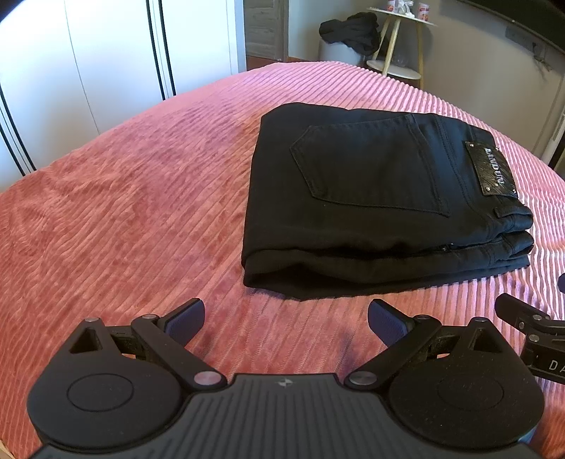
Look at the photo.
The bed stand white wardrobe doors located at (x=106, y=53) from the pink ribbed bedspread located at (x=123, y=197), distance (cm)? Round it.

108

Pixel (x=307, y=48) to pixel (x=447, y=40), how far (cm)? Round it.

139

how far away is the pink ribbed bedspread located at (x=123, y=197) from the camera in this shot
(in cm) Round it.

30

